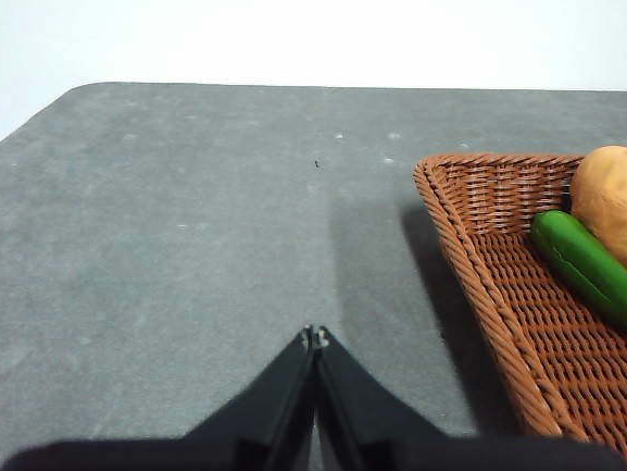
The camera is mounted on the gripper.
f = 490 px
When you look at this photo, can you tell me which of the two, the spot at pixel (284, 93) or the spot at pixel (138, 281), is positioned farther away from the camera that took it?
the spot at pixel (284, 93)
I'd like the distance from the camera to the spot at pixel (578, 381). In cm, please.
25.9 cm
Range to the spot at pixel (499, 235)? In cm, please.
38.3 cm
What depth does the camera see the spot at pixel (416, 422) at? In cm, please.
8.2 cm
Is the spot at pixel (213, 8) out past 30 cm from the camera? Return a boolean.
true
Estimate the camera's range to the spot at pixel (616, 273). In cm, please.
29.2 cm
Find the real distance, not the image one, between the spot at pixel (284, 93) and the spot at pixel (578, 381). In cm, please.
56.4 cm
